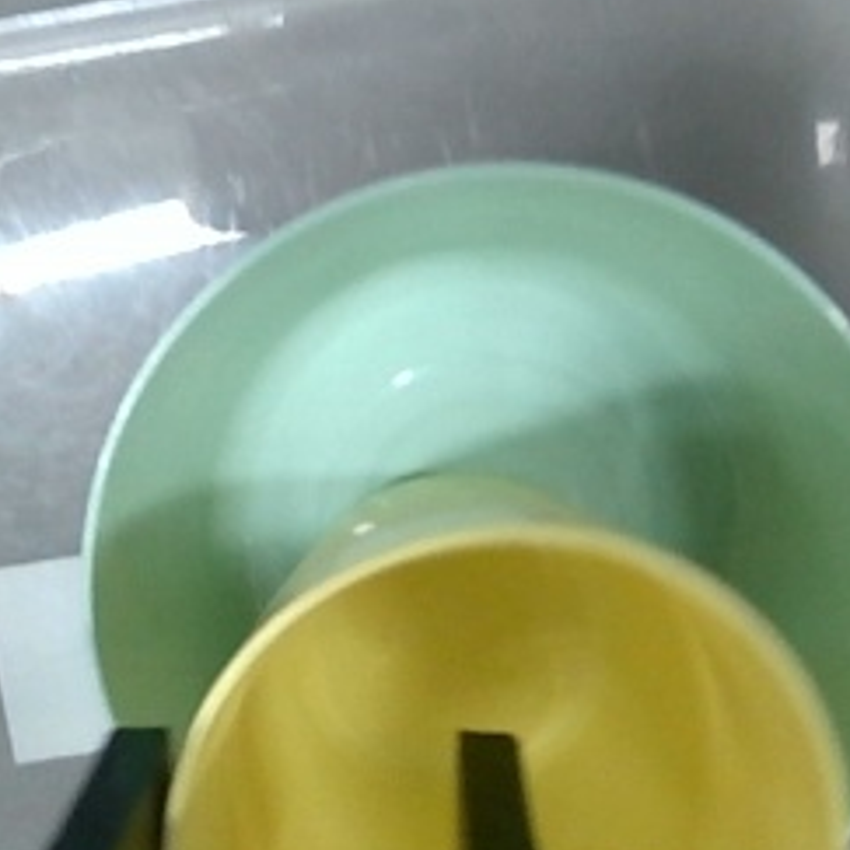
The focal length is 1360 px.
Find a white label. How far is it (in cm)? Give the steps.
Position in the image: (40, 662)
Endpoints: (28, 566), (63, 755)
Size in the image = √((63 − 28)² + (755 − 566)²) = 192 px
Actual size ≈ 3.4 cm
Depth = focal length × actual size ÷ size in the image = 1360 × 3.4 ÷ 192 = 24.1 cm
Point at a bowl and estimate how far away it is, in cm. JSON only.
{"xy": [484, 337], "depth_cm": 22.7}
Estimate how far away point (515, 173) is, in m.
0.199
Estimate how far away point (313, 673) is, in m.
0.218
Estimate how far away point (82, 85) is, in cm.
22.5
